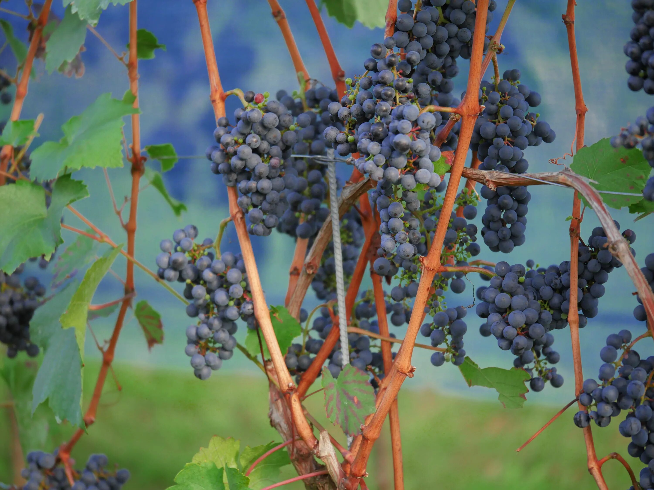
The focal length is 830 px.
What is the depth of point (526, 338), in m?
0.617
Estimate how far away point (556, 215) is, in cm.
97.7
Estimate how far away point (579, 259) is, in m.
0.626
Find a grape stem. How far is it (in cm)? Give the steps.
Pixel: (547, 424)
Edges: (515, 451), (578, 396)
Size in pixels = sqrt((578 - 515)^2 + (451 - 396)^2) = 84 px
Actual size ≈ 6.1 cm
Distance = focal length * actual size / size in pixels = 830 * 6.1 / 84 = 60.3 cm
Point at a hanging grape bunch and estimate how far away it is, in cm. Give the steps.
Pixel: (507, 155)
Edges: (503, 252), (511, 70)
Size in pixels = sqrt((511 - 503)^2 + (252 - 70)^2) = 182 px
Actual size ≈ 14.0 cm
Distance = focal length * actual size / size in pixels = 830 * 14.0 / 182 = 63.8 cm
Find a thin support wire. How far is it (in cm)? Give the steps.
Pixel: (339, 260)
Edges: (329, 148), (344, 366)
Size in pixels = sqrt((344 - 329)^2 + (366 - 148)^2) = 219 px
Actual size ≈ 18.1 cm
Distance = focal length * actual size / size in pixels = 830 * 18.1 / 219 = 68.6 cm
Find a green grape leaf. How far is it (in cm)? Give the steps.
Pixel: (86, 295)
Edges: (80, 351), (118, 245)
Size in pixels = sqrt((118 - 80)^2 + (351 - 245)^2) = 113 px
Actual size ≈ 10.2 cm
Distance = focal length * actual size / size in pixels = 830 * 10.2 / 113 = 74.9 cm
